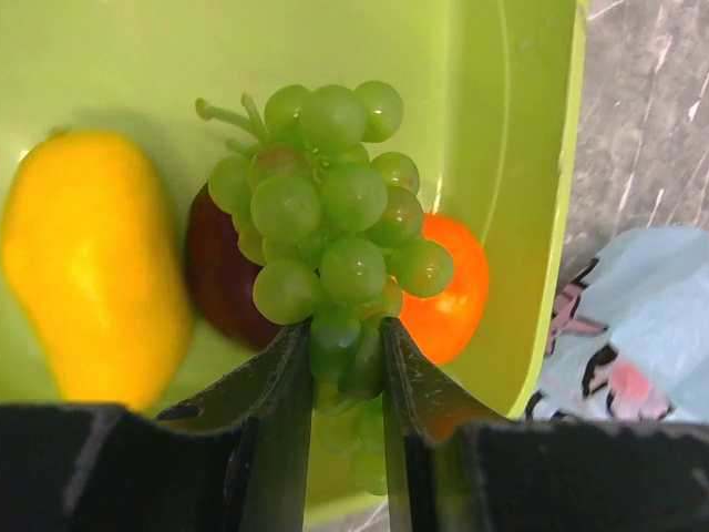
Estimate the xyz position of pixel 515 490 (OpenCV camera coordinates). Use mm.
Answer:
(11, 15, 30)

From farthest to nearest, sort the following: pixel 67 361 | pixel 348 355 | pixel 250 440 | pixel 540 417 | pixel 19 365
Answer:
pixel 540 417
pixel 19 365
pixel 67 361
pixel 348 355
pixel 250 440

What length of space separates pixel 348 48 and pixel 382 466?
0.211 metres

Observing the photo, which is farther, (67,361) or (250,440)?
(67,361)

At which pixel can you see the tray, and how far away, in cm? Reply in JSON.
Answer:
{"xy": [512, 133], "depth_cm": 25.8}

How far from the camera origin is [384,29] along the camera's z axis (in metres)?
0.262

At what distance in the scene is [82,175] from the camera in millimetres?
176

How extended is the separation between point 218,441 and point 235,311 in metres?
0.158

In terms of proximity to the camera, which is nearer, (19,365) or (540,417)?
(19,365)

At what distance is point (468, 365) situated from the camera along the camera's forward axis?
272 millimetres

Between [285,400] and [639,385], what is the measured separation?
0.213 m

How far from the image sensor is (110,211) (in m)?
0.178

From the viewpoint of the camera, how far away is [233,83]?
0.236m

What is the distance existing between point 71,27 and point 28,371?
0.496 feet

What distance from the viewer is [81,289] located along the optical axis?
175 millimetres

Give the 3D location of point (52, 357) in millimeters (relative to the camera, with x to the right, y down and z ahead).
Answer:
(-116, 35, 187)

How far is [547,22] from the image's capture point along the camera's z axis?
234 mm

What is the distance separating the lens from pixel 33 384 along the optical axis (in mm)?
216
